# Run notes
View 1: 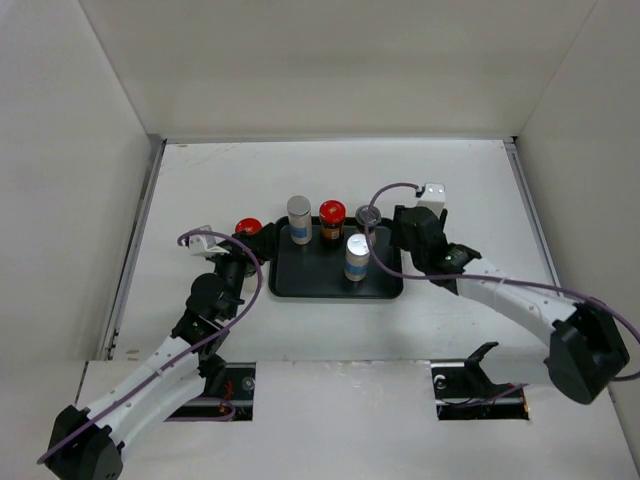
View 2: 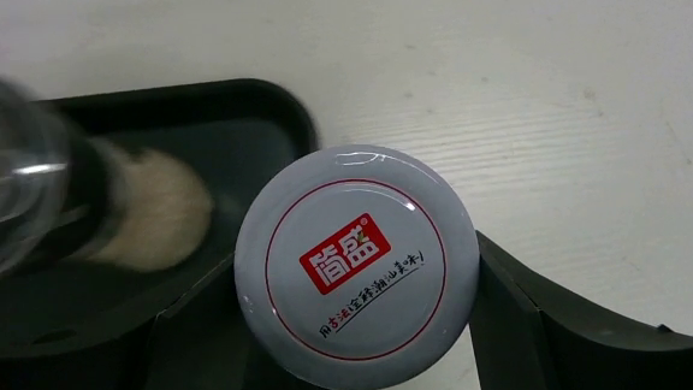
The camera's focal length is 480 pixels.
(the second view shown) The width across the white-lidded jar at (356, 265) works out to 6.0 cm.
